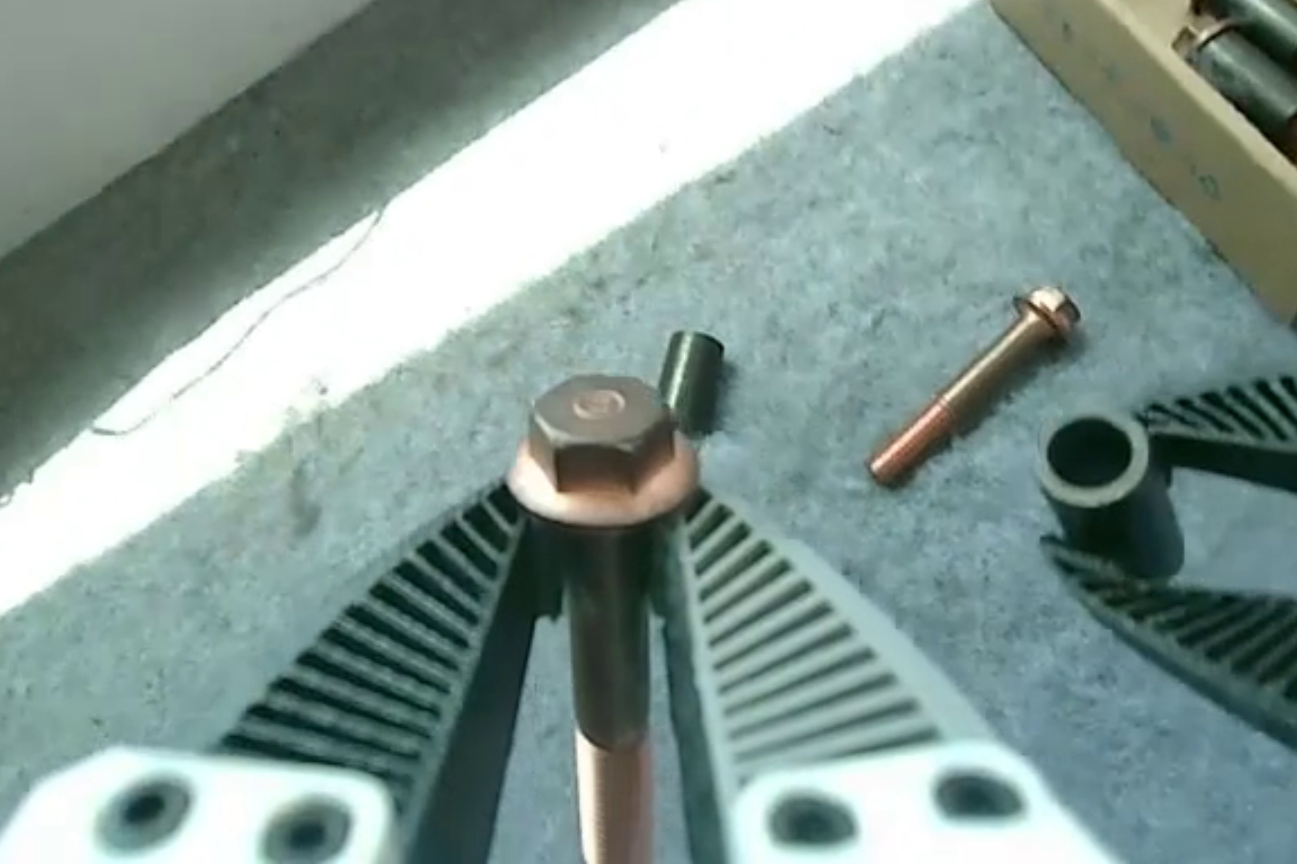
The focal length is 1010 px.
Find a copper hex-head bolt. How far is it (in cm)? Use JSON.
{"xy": [1045, 321], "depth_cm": 29.2}
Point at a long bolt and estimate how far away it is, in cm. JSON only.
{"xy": [603, 468], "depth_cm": 11.1}
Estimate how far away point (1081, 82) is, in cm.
32.3
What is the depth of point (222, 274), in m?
0.432
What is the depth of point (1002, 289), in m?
0.313
